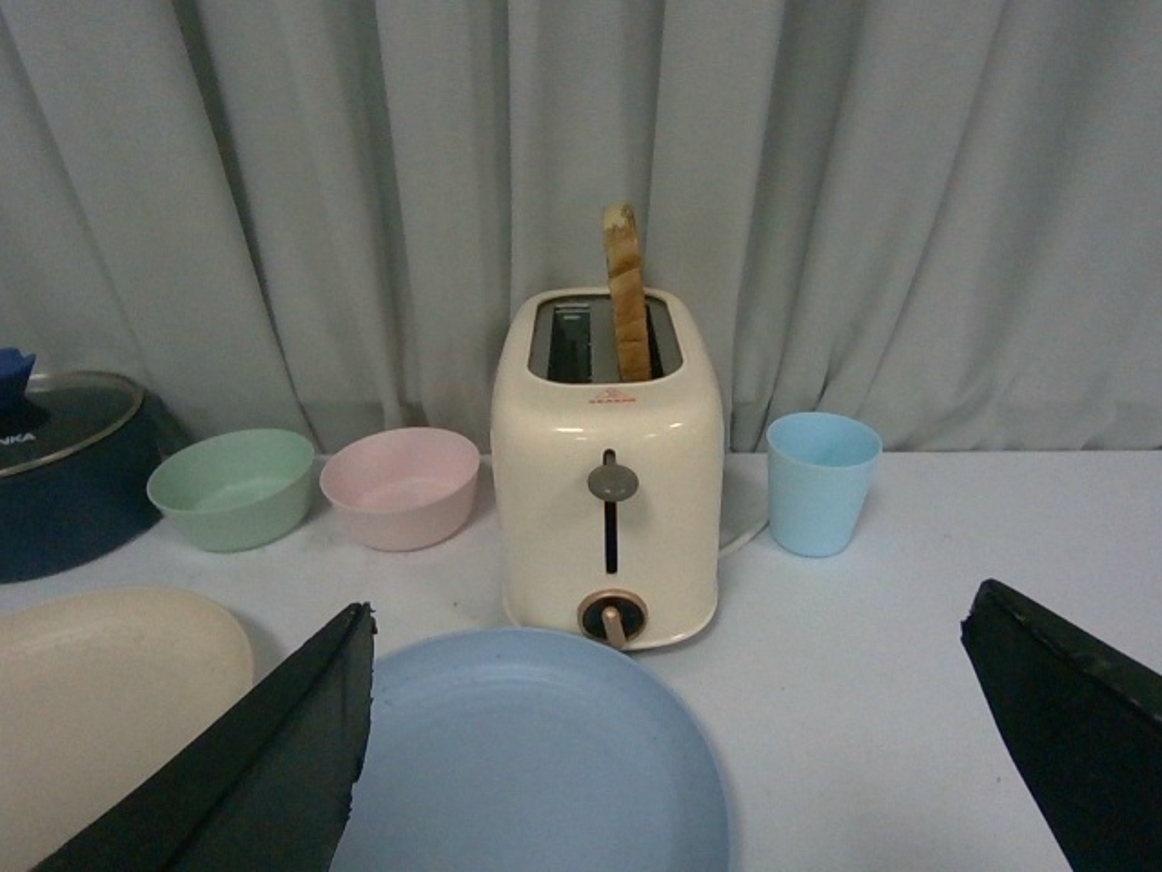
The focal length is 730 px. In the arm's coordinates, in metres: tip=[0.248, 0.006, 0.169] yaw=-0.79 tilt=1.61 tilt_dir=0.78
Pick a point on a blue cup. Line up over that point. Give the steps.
Blue cup: pixel (805, 509)
Going straight down, the gripper lands: below the picture
Offset right in the picture ~ 0.137 m
Offset up in the picture ~ 0.334 m
Picture right, in the arm's axes = (cos(yaw), sin(yaw)) = (cos(-0.79), sin(-0.79)) = (0.704, -0.710)
Picture up, in the arm's axes = (-sin(yaw), cos(yaw)) = (0.710, 0.704)
Move = offset right * picture right + offset up * picture up = 0.137 * (0.704, -0.710) + 0.334 * (0.710, 0.704) = (0.334, 0.138) m
Goal = tip + move = (0.248, 0.006) + (0.334, 0.138) = (0.582, 0.144) m
Length of the move = sqrt(0.334**2 + 0.138**2) = 0.361 m
Lined up before the move (within 0.02 m)? 0.361 >= 0.02, so no
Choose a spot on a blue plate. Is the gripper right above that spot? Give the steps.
Blue plate: pixel (527, 749)
Going straight down, the gripper lands: below the picture
Offset right in the picture ~ -0.043 m
Offset up in the picture ~ 0.179 m
Picture right, in the arm's axes = (cos(yaw), sin(yaw)) = (cos(-0.79), sin(-0.79)) = (0.704, -0.710)
Picture up, in the arm's axes = (-sin(yaw), cos(yaw)) = (0.710, 0.704)
Move = offset right * picture right + offset up * picture up = -0.043 * (0.704, -0.710) + 0.179 * (0.710, 0.704) = (0.097, 0.157) m
Goal = tip + move = (0.248, 0.006) + (0.097, 0.157) = (0.345, 0.163) m
Length of the move = sqrt(0.097**2 + 0.157**2) = 0.185 m
Lined up (within 0.02 m)? 0.185 >= 0.02, so no
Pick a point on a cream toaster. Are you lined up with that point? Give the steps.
Cream toaster: pixel (607, 464)
Going straight down, the gripper lands: below the picture
Offset right in the picture ~ 0.001 m
Offset up in the picture ~ 0.230 m
Picture right, in the arm's axes = (cos(yaw), sin(yaw)) = (cos(-0.79), sin(-0.79)) = (0.704, -0.710)
Picture up, in the arm's axes = (-sin(yaw), cos(yaw)) = (0.710, 0.704)
Move = offset right * picture right + offset up * picture up = 0.001 * (0.704, -0.710) + 0.230 * (0.710, 0.704) = (0.164, 0.161) m
Goal = tip + move = (0.248, 0.006) + (0.164, 0.161) = (0.412, 0.167) m
Length of the move = sqrt(0.164**2 + 0.161**2) = 0.230 m
Lined up (within 0.02 m)? 0.230 >= 0.02, so no
